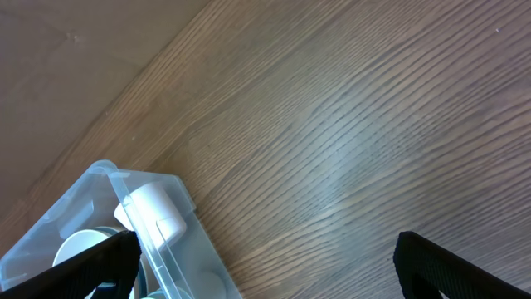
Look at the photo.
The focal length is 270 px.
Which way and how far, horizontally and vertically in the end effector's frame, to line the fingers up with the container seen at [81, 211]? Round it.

Left by 10 inches and down by 7 inches

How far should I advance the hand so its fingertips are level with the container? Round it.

Around 9 inches

